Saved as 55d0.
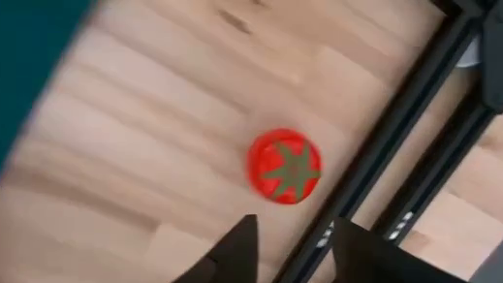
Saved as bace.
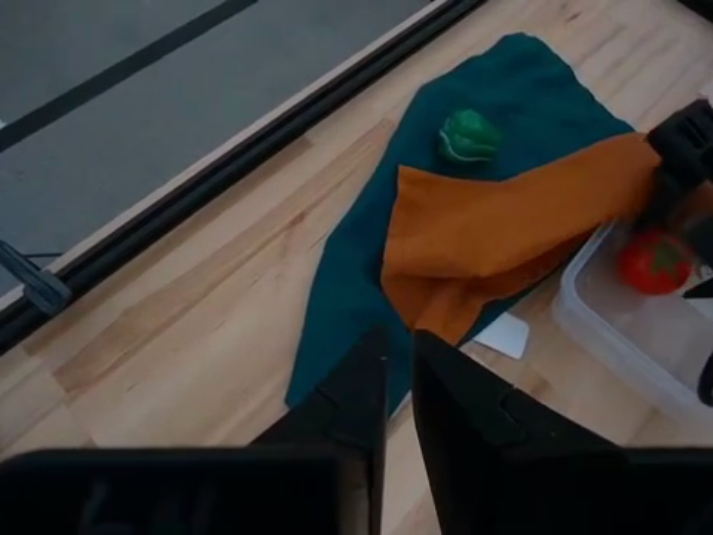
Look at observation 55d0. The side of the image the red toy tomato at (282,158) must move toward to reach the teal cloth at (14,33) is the left.
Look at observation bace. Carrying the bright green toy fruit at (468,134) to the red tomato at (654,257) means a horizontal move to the right in the frame.
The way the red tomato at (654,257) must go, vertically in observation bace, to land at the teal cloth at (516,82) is up.
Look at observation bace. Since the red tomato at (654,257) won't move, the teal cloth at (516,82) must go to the right in the image to meet it.
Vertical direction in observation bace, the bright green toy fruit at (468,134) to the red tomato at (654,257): down.
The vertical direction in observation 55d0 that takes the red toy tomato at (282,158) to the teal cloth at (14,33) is up.
